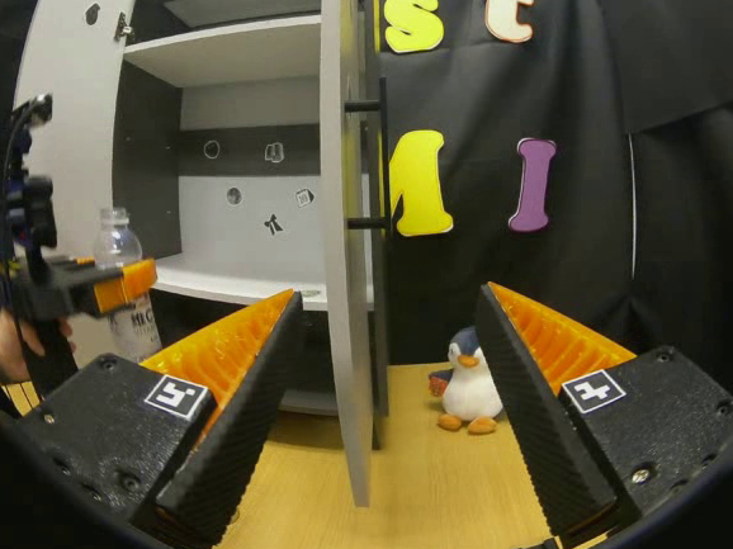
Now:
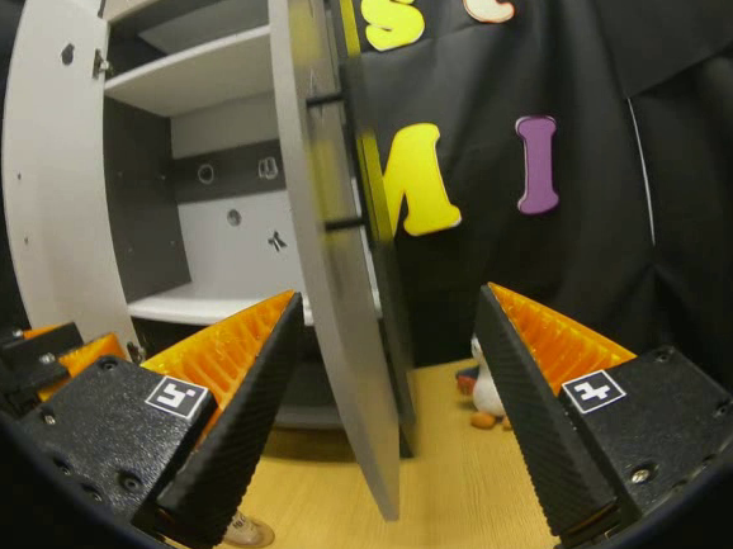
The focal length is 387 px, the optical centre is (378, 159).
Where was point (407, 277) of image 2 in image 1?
[391, 277]
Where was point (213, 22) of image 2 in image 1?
[241, 2]
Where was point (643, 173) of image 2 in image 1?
[632, 205]
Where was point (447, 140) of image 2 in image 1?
[450, 149]
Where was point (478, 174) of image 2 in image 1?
[475, 186]
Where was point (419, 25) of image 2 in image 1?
[437, 34]
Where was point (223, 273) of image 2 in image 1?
[216, 248]
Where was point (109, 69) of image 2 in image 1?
[131, 33]
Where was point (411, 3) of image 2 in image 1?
[433, 10]
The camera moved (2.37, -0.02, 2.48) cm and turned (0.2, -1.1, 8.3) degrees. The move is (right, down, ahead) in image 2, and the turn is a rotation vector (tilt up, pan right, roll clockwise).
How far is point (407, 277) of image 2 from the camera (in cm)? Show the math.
In image 1: (391, 277)
Lens distortion: too large to triangulate
Depth ≈ 105.8 cm
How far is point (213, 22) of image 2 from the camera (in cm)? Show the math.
In image 1: (241, 2)
Lens distortion: too large to triangulate
Depth ≈ 77.6 cm
